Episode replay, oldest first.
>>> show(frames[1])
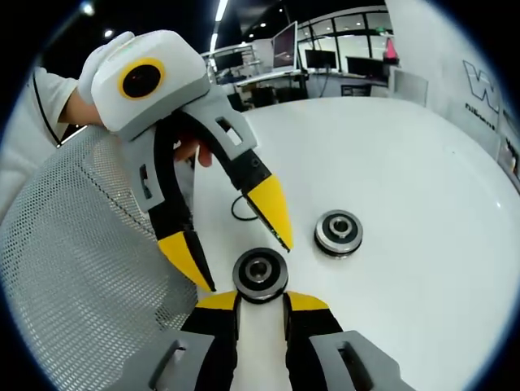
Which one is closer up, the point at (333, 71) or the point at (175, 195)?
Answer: The point at (175, 195).
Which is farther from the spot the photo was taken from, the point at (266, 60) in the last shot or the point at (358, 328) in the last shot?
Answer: The point at (266, 60) in the last shot.
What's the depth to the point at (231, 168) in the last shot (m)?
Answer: 0.102m.
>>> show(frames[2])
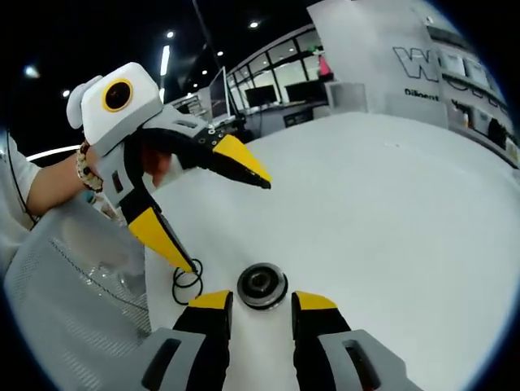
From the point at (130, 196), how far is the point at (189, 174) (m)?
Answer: 0.471m.
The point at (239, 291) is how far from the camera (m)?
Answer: 0.131m.
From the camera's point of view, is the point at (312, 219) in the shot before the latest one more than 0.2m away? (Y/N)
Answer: N.
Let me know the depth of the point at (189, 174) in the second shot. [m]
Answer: 0.522m.
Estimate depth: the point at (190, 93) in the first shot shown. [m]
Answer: 0.085m.
